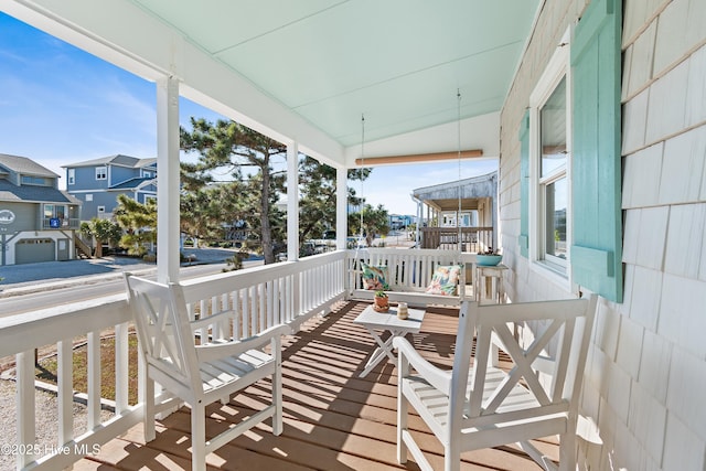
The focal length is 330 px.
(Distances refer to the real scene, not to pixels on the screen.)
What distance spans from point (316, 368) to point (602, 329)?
7.40 ft

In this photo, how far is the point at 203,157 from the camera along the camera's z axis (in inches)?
255

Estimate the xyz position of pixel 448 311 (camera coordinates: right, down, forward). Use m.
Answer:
(1.42, 1.13, 4.91)

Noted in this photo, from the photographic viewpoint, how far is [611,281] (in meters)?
1.30

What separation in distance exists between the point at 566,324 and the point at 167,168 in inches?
97.6

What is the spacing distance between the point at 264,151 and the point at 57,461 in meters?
6.03

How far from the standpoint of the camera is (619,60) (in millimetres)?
1266

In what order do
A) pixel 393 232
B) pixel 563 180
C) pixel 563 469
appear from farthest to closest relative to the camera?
pixel 393 232, pixel 563 180, pixel 563 469

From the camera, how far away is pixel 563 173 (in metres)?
2.14

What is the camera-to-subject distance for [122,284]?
2109 millimetres

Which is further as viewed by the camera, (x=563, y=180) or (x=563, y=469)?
(x=563, y=180)

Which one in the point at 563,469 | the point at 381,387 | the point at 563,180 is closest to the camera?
the point at 563,469

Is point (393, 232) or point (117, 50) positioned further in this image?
point (393, 232)

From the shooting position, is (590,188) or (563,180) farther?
(563,180)

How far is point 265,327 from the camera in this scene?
11.7 ft

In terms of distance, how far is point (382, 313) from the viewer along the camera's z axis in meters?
3.16

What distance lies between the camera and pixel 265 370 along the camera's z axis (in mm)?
2021

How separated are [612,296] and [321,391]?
2.07 metres

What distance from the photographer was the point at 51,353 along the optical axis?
2.97 meters

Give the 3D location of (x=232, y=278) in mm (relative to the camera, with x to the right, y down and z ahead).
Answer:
(-1057, 376, 2891)

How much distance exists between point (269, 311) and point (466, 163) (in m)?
4.05

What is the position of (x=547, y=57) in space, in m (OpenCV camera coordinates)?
(1.37, -1.25, 2.33)

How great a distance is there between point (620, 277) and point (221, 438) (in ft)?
6.63
